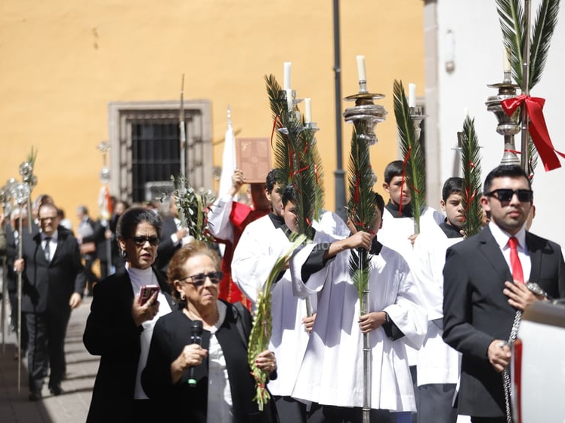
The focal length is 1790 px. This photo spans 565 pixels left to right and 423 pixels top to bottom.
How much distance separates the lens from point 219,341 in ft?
26.2

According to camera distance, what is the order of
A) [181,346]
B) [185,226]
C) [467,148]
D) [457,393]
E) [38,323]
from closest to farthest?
[181,346] < [457,393] < [467,148] < [185,226] < [38,323]

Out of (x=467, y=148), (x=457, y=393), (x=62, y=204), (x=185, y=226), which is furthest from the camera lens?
(x=62, y=204)

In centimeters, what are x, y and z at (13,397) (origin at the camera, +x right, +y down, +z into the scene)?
(-278, 193, 1856)

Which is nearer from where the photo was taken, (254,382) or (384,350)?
(254,382)

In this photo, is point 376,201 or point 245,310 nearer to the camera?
point 245,310

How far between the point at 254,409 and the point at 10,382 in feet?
41.9

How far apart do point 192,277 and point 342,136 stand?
30217 mm

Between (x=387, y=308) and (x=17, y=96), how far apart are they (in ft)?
93.8

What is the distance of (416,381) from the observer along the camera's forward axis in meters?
12.2

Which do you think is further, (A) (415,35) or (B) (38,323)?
(A) (415,35)

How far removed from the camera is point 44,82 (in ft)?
124

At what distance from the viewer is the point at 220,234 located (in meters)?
14.0

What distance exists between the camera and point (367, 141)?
10.1m

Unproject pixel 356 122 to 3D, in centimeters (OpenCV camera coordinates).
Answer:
(42, -51, 1020)

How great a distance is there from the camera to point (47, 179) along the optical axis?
3767 cm

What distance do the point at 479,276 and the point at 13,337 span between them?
2057 cm

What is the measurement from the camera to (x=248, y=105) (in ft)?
126

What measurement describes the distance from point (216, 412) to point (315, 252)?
2057 mm

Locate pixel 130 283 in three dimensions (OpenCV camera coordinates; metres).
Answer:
(-0.79, 0.37, 9.30)

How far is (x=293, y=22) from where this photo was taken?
38373mm

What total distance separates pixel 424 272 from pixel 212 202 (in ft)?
8.53

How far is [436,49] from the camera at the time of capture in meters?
22.5
